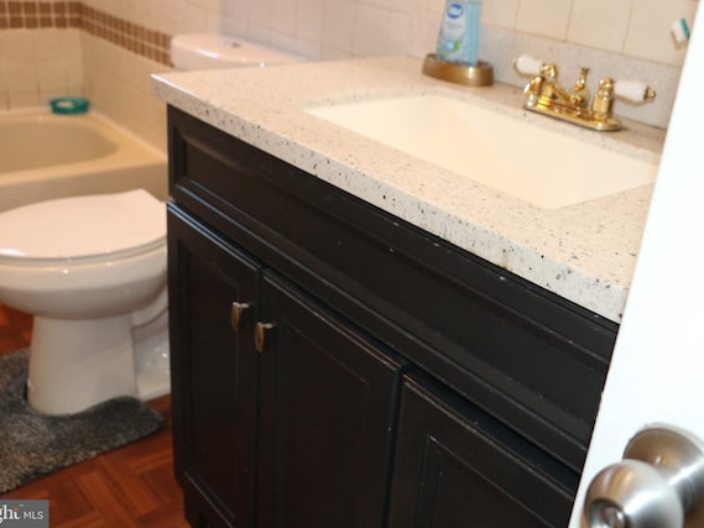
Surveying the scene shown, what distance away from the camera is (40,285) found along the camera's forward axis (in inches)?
64.2

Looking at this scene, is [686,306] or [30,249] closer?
[686,306]

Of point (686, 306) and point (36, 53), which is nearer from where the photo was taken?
point (686, 306)

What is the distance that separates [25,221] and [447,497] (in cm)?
127

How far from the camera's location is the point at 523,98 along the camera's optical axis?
4.25 feet

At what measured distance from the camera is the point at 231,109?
42.6 inches

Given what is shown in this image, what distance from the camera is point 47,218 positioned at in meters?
1.77

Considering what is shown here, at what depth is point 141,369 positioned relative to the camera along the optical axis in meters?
2.07

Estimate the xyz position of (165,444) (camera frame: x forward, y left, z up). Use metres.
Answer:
(1.83, 0.44, -0.43)

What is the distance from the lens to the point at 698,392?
0.37 m

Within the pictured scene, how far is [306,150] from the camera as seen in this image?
3.14 feet

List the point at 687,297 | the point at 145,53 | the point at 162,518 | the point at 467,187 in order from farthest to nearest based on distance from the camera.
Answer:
the point at 145,53
the point at 162,518
the point at 467,187
the point at 687,297

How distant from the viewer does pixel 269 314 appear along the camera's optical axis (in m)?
1.13

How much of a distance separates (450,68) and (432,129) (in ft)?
0.39

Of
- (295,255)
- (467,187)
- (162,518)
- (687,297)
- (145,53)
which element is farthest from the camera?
(145,53)

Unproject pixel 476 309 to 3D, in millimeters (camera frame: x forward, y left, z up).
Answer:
(797, -130, -47)

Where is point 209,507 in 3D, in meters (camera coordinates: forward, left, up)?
(1.44, 0.27, -0.46)

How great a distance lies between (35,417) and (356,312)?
1.23 metres

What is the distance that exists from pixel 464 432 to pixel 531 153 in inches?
21.7

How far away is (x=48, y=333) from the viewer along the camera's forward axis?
6.04 ft

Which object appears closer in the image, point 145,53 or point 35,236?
point 35,236

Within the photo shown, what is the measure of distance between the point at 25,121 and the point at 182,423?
183 centimetres

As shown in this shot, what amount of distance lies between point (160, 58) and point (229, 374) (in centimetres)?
147
